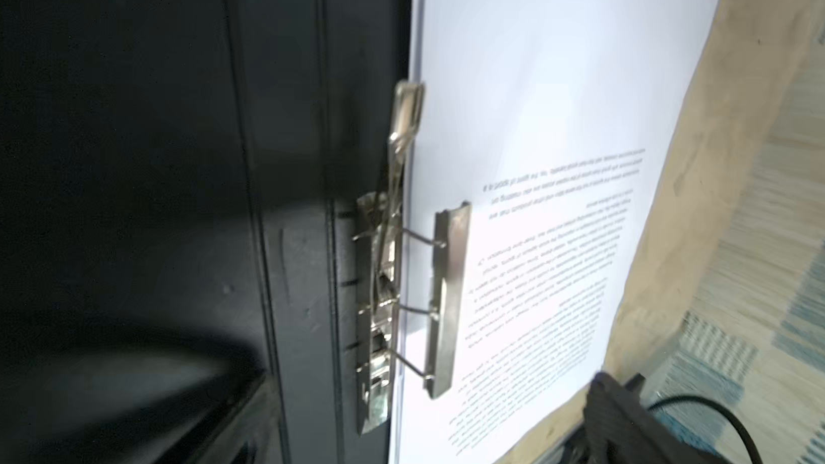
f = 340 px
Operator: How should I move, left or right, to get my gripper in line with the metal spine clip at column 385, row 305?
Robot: Left
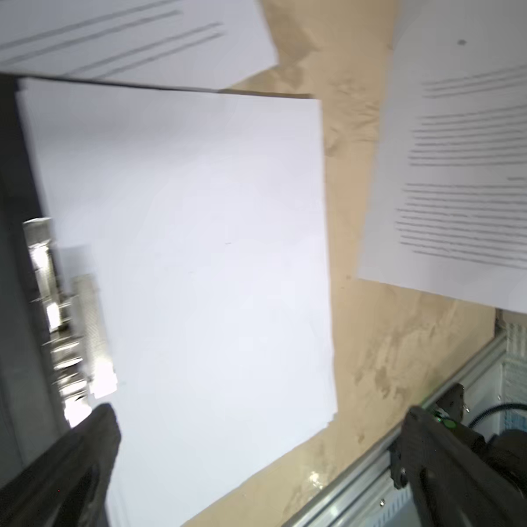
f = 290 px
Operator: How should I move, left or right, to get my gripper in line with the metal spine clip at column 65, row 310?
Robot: Left
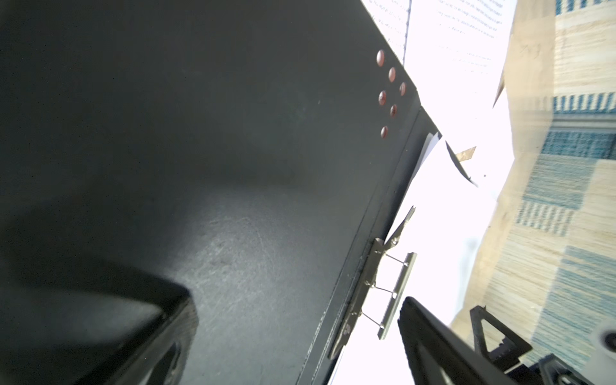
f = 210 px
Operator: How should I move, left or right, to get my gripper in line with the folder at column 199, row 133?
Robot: Left
